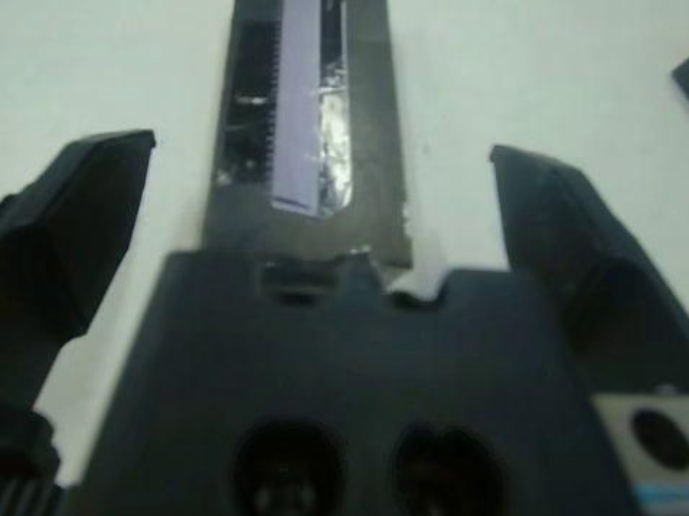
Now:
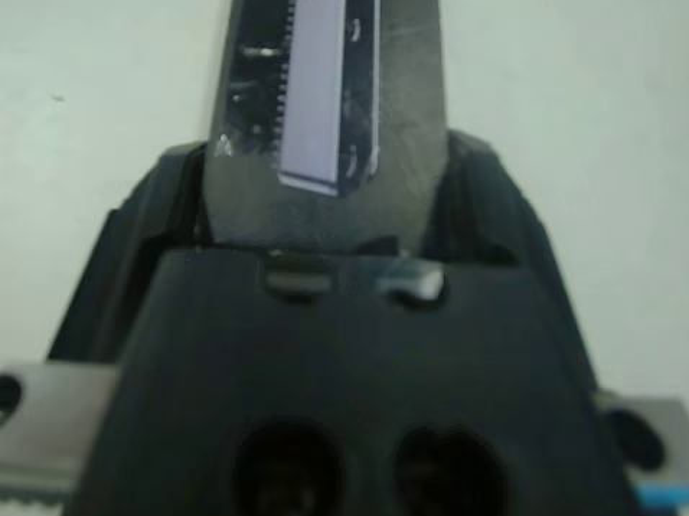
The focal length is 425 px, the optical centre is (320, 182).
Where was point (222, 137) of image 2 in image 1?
[222, 169]
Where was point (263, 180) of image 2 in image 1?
[256, 205]
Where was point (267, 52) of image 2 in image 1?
[257, 101]
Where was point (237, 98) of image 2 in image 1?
[233, 138]
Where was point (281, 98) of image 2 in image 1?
[270, 138]
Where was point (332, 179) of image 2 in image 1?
[314, 204]
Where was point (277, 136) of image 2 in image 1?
[268, 168]
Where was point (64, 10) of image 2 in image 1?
[96, 79]
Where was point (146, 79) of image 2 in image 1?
[162, 130]
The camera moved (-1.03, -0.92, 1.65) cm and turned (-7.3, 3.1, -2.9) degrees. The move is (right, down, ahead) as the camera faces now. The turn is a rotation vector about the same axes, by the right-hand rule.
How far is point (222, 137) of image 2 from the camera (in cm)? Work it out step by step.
In image 1: (222, 169)
Lens distortion: small
Without the rotation = (222, 169) rotated by (7.3, -3.1, 2.9) degrees = (198, 108)
Disparity in y = 108 - 137 = -29 px
Pixels from centre = 108 - 182 = -74 px
Depth = (focal length · move down - pixels from centre · move ahead) / disparity = (425 · (-0.92) - (-74) · 1.65) / (-29) = (-391 - (-122.1)) / (-29) = -268.9 / (-29) = 9.3 cm
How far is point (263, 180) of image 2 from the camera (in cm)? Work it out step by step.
In image 1: (256, 205)
Lens distortion: small
Without the rotation = (256, 205) rotated by (7.3, -3.1, 2.9) degrees = (232, 147)
Disparity in y = 147 - 180 = -33 px
Pixels from centre = 147 - 182 = -35 px
Depth = (focal length · move down - pixels from centre · move ahead) / disparity = (425 · (-0.92) - (-35) · 1.65) / (-33) = (-391 - (-57.75)) / (-33) = -333.25 / (-33) = 10.1 cm
